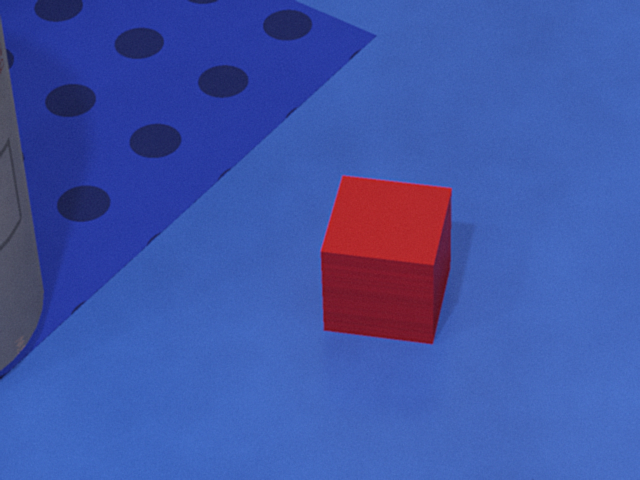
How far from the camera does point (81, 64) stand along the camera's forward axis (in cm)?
74.0

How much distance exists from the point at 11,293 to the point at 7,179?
0.120ft

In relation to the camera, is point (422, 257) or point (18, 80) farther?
point (18, 80)

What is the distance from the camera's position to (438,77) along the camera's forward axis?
730 millimetres

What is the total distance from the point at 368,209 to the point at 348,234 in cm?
1.1

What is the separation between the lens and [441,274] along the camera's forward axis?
0.647 metres

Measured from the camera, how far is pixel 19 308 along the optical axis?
632 mm

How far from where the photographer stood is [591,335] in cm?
64.7

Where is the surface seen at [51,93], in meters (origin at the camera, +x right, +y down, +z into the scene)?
(-0.085, -0.046, 0.730)

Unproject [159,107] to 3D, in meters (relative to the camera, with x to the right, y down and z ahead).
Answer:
(-0.050, -0.041, 0.723)

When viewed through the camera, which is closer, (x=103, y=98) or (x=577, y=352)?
(x=577, y=352)

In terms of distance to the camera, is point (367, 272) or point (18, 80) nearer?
point (367, 272)

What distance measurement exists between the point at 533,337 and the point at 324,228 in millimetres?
74

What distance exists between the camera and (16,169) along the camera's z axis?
61.2 cm

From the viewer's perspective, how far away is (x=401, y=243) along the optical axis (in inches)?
24.86

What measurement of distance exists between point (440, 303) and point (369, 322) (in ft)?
0.073

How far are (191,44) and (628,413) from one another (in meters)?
0.205

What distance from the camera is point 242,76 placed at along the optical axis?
2.405ft

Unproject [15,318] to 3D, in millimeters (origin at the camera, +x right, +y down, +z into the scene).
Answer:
(-83, 21, 632)

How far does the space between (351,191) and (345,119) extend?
7.4 centimetres

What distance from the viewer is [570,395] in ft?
2.072
